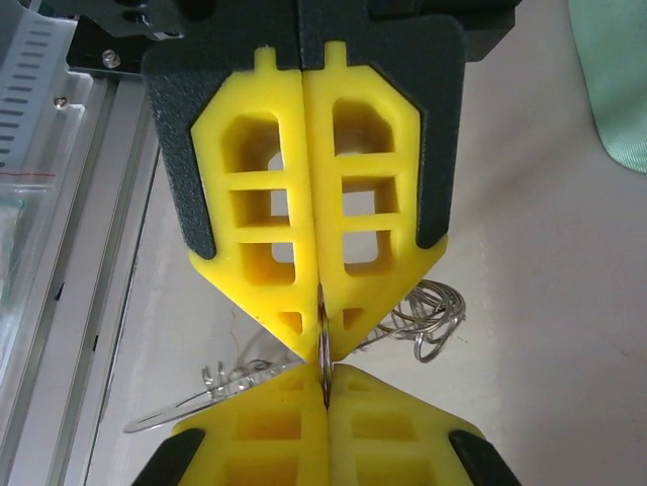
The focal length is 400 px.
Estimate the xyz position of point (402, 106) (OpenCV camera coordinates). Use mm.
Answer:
(14, -24, 69)

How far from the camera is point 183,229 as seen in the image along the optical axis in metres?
0.08

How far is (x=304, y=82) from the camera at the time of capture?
0.07m

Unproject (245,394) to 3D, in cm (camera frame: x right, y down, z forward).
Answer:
(-1.5, 2.9, 7.6)

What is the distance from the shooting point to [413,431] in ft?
0.22

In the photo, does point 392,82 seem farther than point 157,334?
No

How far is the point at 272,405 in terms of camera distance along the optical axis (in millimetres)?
72

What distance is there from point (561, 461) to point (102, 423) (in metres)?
0.29

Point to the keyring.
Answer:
(325, 349)

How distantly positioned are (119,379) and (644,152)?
41.6 cm

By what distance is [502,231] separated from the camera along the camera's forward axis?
302 mm

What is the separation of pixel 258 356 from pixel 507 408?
0.551 ft

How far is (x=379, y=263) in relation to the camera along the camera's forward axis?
0.282 feet

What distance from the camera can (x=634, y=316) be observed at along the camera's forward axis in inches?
11.40

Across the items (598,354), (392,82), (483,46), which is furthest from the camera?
(598,354)

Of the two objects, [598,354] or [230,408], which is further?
[598,354]

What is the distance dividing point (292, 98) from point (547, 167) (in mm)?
322

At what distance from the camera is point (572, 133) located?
1.110 ft
